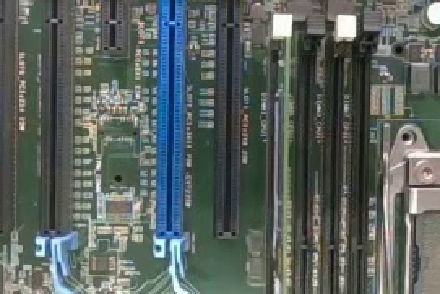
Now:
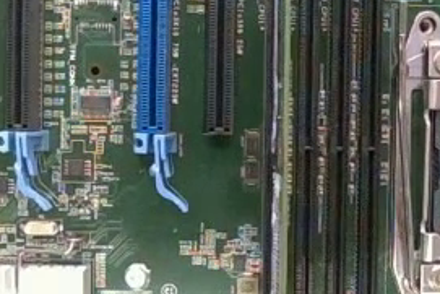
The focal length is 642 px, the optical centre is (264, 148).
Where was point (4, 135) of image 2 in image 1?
[41, 242]
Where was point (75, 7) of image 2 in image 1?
[100, 123]
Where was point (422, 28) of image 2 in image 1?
[405, 139]
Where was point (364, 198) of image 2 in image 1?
[353, 290]
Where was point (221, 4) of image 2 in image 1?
[228, 122]
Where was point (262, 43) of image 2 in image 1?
[264, 154]
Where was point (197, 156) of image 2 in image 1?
[207, 254]
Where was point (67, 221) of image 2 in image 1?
out of view
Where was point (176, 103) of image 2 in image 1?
[189, 206]
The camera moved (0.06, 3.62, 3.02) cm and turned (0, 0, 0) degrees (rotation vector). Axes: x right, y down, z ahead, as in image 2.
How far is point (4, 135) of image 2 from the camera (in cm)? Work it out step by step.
In image 1: (41, 242)
Lens distortion: small
Corrected for the turn = (41, 242) rotated by (0, 0, 0) degrees = (41, 242)
Disparity in y = 242 - 135 = 107 px
Pixels from centre = 242 - 148 = 94 px
Depth = (focal length × move down - pixels from centre × move ahead) / disparity = (642 × 3.62 - 94 × 3.02) / 107 = (2324.04 - 283.88) / 107 = 2040.16 / 107 = 19.1 cm
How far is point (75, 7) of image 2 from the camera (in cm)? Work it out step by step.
In image 1: (100, 123)
Lens distortion: small
Corrected for the turn = (100, 123) rotated by (0, 0, 0) degrees = (100, 123)
Disparity in y = 123 - 7 = 116 px
Pixels from centre = 123 - 148 = -25 px
Depth = (focal length × move down - pixels from centre × move ahead) / disparity = (642 × 3.62 - (-25) × 3.02) / 116 = (2324.04 - (-75.5)) / 116 = 2399.54 / 116 = 20.7 cm
